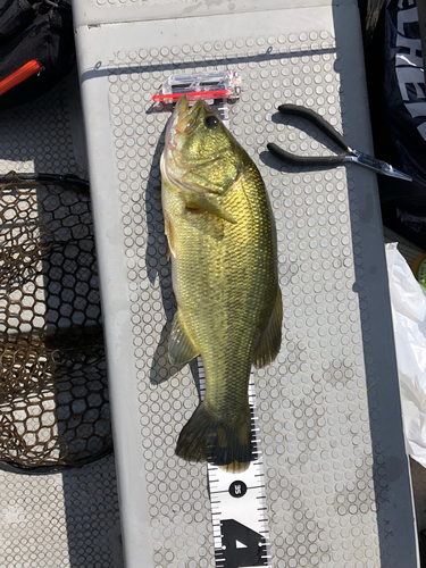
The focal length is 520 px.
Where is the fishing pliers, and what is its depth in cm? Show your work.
Pixel: (337, 140)
Edges: (278, 109), (411, 181)
Size in pixels = √((411 − 278)² + (181 − 109)²) = 151 px
Real size ≈ 14.2 cm
Distance = focal length × real size ÷ size in pixels = 520 × 14.2 ÷ 151 = 48.9 cm
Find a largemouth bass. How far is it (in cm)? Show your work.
Pixel: (219, 276)
Edges: (202, 102), (233, 467)
Size in pixels = √((233 − 202)² + (467 − 102)²) = 366 px
Real size ≈ 32.0 cm
Distance = focal length × real size ÷ size in pixels = 520 × 32.0 ÷ 366 = 45.5 cm
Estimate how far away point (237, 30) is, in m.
0.486
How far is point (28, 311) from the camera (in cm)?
57.6
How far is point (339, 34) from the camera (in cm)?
49.2
